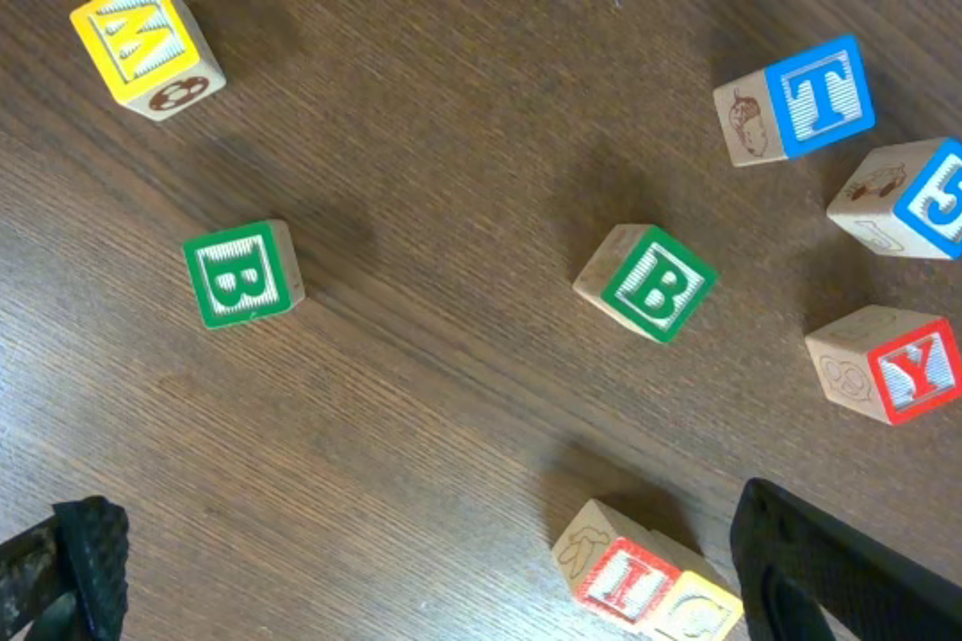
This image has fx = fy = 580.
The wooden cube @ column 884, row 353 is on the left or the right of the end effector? right
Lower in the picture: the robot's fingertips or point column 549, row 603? point column 549, row 603
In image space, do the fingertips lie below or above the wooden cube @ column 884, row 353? below
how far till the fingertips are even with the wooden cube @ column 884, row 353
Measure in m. 0.104
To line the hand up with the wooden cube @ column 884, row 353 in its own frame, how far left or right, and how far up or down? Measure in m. right: 0.165; down: 0.026
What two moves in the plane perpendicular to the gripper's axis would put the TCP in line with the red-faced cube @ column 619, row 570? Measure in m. right: 0.076; down: 0.102
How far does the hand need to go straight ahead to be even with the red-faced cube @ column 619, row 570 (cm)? 7.8
